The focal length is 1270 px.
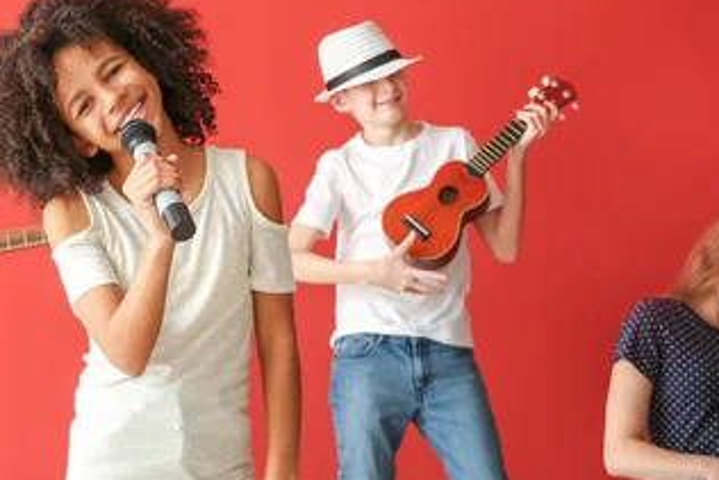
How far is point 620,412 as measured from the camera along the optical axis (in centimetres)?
248

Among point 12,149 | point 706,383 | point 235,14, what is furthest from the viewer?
point 235,14

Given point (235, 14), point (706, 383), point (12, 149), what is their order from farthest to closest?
point (235, 14) > point (706, 383) > point (12, 149)

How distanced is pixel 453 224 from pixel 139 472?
119 cm

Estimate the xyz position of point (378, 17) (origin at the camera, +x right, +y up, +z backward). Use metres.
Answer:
(0.05, 0.54, -3.06)

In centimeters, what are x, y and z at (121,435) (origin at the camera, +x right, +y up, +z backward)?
(-30, -25, -161)

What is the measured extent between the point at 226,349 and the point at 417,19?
1.58 m

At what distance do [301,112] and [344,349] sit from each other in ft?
2.14

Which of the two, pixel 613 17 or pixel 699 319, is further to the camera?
pixel 613 17

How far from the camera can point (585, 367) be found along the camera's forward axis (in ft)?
10.3

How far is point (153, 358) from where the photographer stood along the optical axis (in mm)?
1636

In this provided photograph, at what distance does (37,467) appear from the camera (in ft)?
10.1

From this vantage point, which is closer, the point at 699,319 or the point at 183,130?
the point at 183,130

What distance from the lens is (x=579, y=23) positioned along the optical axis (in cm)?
308

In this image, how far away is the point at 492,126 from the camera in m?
3.09

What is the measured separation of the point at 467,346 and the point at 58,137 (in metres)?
1.29

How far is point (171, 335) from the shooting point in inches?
64.6

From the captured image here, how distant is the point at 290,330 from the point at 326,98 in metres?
1.13

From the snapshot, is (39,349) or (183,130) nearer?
(183,130)

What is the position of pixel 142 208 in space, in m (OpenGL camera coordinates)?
(-0.25, 0.04, -1.47)

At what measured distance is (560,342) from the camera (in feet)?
10.3

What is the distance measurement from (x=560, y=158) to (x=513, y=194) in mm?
424

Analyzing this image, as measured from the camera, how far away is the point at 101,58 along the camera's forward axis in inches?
64.2
